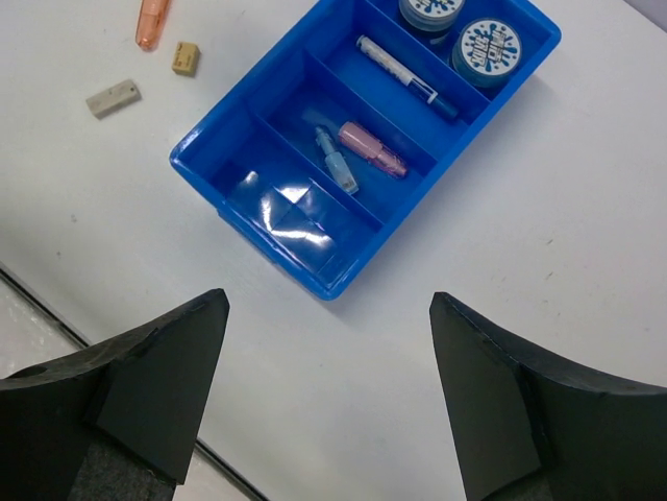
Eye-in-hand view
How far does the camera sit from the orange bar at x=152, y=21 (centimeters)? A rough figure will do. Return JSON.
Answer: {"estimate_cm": 46}
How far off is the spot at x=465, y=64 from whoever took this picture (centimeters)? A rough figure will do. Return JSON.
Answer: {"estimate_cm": 39}
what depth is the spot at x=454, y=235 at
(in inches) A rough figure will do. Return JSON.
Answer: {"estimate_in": 18}
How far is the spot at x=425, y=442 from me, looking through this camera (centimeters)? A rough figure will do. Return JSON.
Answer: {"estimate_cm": 42}
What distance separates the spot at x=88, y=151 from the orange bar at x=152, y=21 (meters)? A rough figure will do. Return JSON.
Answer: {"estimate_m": 0.16}
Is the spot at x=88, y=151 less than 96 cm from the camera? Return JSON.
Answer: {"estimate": true}
